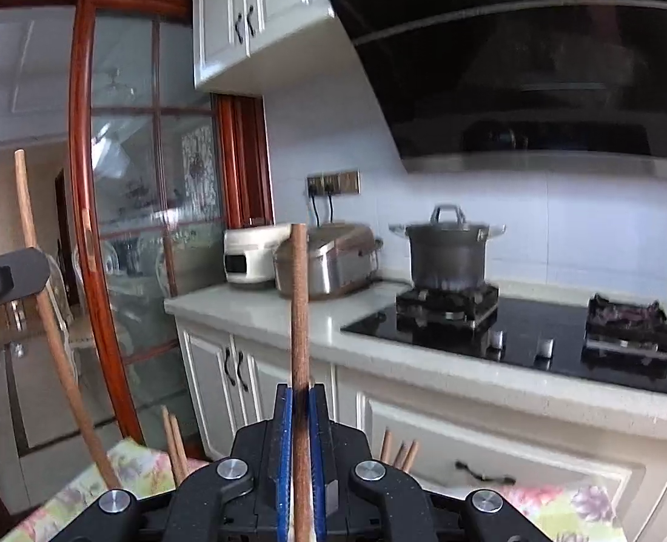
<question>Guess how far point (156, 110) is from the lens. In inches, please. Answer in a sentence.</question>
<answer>Point (156, 110) lies at roughly 53.0 in from the camera.</answer>
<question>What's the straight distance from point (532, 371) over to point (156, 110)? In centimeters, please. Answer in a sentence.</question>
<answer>A straight line from point (532, 371) to point (156, 110) would be 157.7 cm long.</answer>
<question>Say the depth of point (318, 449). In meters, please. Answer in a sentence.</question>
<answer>From where the picture was taken, point (318, 449) is about 0.088 m away.</answer>
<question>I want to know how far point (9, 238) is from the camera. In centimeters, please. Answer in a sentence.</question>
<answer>Relative to the camera, point (9, 238) sits at a depth of 374.1 cm.</answer>
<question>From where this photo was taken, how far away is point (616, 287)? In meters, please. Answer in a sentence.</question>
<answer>The distance between the lens and point (616, 287) is 0.852 m.</answer>
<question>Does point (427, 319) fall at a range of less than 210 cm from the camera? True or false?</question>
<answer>true</answer>
